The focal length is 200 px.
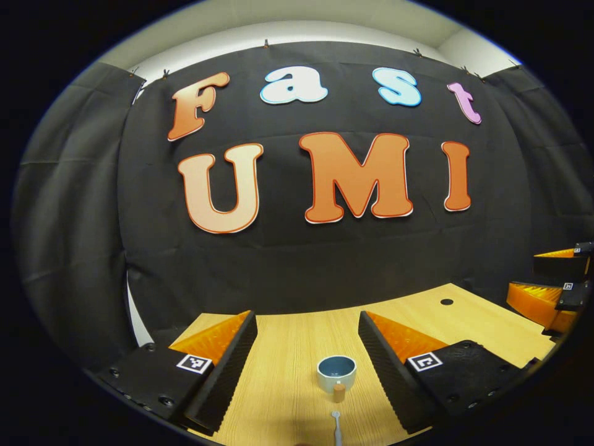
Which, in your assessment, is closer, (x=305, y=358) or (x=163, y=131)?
(x=305, y=358)

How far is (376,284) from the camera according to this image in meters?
0.620

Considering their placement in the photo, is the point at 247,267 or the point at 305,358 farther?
the point at 247,267

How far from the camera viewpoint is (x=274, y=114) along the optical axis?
58.6cm

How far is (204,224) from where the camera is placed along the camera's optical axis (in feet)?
2.035

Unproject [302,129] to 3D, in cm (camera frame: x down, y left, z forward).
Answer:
(-35.6, -1.6, 58.8)

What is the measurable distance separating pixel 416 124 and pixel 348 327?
87.4 centimetres

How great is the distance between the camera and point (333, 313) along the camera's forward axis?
0.632 meters

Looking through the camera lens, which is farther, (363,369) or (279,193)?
(279,193)

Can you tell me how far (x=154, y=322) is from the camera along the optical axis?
555 millimetres

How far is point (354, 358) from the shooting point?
358mm

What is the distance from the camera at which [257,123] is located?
0.593 m

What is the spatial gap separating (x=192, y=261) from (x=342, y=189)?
60.4 centimetres

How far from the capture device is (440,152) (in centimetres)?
58.2

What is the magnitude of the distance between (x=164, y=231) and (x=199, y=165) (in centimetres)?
31.3

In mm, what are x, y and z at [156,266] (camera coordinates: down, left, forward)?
(189, 554, 611)

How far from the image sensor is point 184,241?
64.2 centimetres

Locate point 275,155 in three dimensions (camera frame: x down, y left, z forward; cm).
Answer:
(-24.8, 7.3, 59.7)

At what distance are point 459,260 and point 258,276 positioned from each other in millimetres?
821

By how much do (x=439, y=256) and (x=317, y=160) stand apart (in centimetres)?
61.6

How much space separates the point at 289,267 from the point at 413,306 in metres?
0.477
